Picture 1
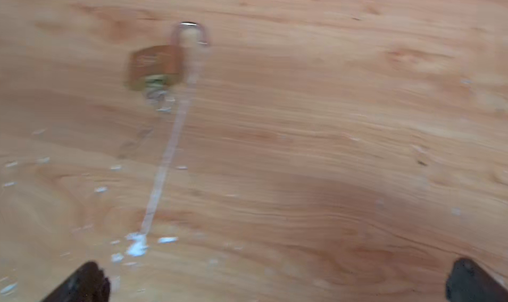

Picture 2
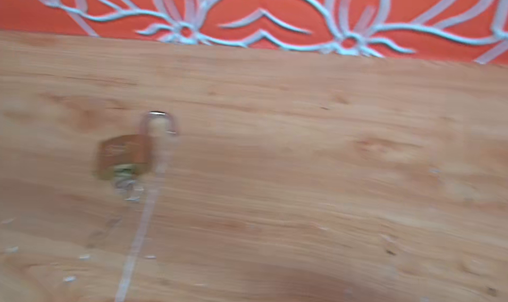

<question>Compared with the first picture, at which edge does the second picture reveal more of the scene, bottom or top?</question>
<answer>top</answer>
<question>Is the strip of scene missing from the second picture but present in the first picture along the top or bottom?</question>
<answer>bottom</answer>
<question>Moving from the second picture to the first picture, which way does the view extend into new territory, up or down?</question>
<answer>down</answer>
